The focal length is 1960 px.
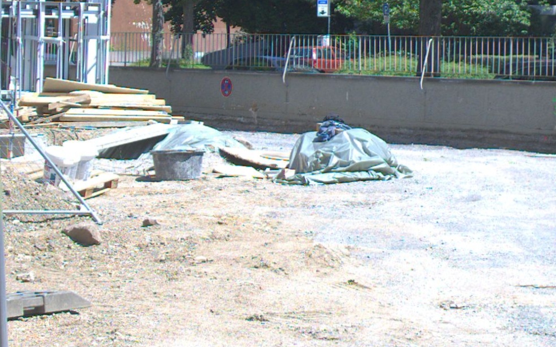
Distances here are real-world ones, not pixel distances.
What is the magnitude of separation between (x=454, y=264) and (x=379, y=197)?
6.33 m

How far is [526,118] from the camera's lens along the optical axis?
33348 millimetres

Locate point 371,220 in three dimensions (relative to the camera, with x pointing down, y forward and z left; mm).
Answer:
(444, 18809, -894)

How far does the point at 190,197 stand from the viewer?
2090 centimetres

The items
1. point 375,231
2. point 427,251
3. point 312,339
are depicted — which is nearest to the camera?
point 312,339

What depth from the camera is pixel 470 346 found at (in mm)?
11278

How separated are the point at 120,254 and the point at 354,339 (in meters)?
5.09

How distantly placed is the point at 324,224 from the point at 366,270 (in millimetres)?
3825

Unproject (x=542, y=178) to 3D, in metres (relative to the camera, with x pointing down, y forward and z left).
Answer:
(0.07, 24.83, -3.35)

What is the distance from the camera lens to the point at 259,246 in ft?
54.5

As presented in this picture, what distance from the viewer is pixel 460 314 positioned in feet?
41.8

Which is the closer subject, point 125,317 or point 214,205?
point 125,317

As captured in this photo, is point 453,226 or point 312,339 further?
point 453,226

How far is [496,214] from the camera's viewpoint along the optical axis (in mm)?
19764

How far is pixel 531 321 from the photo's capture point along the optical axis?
40.7ft

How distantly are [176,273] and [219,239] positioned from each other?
10.0 ft

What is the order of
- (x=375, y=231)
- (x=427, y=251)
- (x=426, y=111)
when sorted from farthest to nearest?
1. (x=426, y=111)
2. (x=375, y=231)
3. (x=427, y=251)

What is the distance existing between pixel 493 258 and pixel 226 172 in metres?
8.73

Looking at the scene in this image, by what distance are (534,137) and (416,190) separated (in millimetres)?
11078

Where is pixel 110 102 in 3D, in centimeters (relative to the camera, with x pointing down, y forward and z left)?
(-116, 3205, 274)

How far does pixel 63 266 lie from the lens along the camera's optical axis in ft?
46.7

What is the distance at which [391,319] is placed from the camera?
1216 centimetres

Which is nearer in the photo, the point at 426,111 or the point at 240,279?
the point at 240,279
